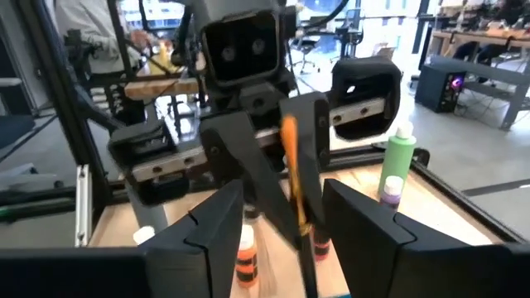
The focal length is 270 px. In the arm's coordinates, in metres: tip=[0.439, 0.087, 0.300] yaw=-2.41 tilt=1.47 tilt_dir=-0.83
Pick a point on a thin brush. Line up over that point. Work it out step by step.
Thin brush: at (290, 125)
Where the gripper would land: (291, 226)
Offset right in the picture: about 0.004 m
Offset up in the picture: about 0.039 m
Picture right, in the arm's axes = (cos(yaw), sin(yaw)) = (cos(-2.41), sin(-2.41)) = (-0.744, -0.668)
Picture up, in the arm's axes = (-sin(yaw), cos(yaw)) = (0.668, -0.744)
Move = offset right * picture right + offset up * picture up = 0.004 * (-0.744, -0.668) + 0.039 * (0.668, -0.744) = (0.023, -0.032) m
New position = tip + move = (0.439, 0.087) + (0.023, -0.032) = (0.462, 0.055) m
Length of the move = sqrt(0.023^2 + (-0.032)^2) = 0.039 m
Lined up to begin with (within 0.02 m)? 0.039 >= 0.02, so no
